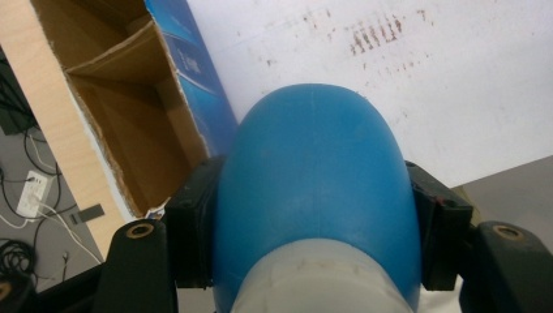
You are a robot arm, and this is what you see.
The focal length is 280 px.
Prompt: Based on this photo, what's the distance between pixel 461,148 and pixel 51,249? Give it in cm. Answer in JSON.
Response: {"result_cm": 157.9}

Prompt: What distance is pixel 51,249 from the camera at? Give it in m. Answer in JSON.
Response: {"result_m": 1.248}

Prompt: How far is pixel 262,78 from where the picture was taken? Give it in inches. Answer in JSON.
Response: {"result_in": 15.8}

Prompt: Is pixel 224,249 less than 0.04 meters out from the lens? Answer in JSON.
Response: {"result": false}

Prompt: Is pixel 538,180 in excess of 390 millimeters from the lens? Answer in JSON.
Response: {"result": true}

